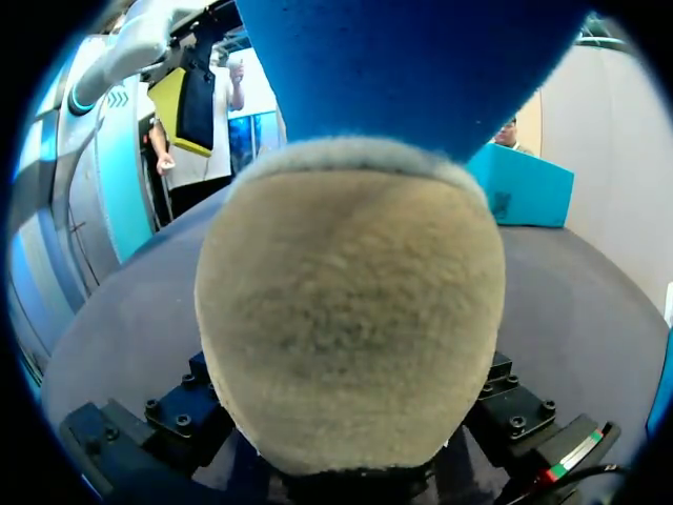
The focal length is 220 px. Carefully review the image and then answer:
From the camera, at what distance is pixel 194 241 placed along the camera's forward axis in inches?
11.43

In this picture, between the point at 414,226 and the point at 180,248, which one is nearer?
the point at 414,226

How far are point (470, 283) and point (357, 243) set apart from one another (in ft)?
0.084

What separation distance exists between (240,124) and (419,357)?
221.4 centimetres

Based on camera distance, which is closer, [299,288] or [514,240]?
[299,288]

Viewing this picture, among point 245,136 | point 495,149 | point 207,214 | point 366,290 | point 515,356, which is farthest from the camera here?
point 245,136

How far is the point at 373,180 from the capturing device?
4.2 centimetres

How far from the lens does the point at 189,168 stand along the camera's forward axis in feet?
2.604

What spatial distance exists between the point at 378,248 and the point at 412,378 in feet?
0.091

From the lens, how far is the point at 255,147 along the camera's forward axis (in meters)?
1.715

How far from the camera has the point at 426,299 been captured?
0.132 feet

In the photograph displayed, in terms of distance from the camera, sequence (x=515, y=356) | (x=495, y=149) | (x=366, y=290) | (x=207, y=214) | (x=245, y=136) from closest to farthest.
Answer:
1. (x=366, y=290)
2. (x=515, y=356)
3. (x=495, y=149)
4. (x=207, y=214)
5. (x=245, y=136)

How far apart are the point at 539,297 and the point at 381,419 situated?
22.7 cm

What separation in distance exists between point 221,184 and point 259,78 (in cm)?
109.0

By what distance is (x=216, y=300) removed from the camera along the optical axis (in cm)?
4.1

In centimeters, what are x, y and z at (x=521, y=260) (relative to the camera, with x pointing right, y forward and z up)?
(22.2, 22.8, -0.2)

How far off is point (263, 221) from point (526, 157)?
43.1cm

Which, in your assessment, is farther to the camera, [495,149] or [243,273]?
[495,149]

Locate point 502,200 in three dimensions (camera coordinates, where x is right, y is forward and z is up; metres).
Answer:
(0.261, 0.309, 0.101)

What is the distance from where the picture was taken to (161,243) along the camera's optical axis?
292mm

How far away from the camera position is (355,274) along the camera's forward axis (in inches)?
1.56

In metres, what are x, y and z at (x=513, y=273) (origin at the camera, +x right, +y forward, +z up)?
(0.188, 0.206, -0.016)

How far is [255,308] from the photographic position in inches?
1.57
